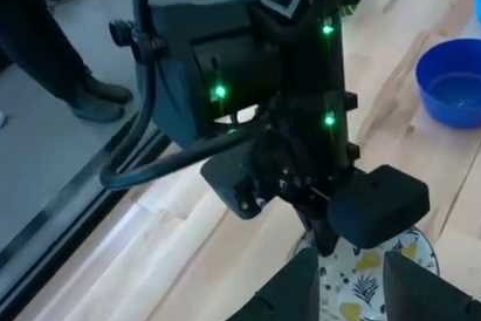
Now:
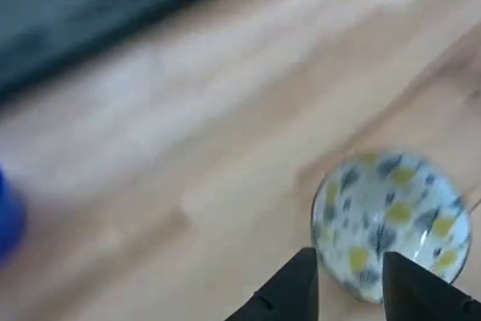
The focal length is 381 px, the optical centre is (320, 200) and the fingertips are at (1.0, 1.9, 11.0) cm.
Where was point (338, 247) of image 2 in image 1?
[329, 309]
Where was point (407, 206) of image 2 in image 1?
[374, 253]
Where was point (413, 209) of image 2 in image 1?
[379, 250]
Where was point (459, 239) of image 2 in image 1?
[426, 260]
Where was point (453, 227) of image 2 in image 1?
[418, 252]
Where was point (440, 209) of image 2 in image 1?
[401, 242]
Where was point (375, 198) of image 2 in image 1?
[345, 259]
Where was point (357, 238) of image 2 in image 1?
[342, 295]
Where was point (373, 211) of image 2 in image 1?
[348, 268]
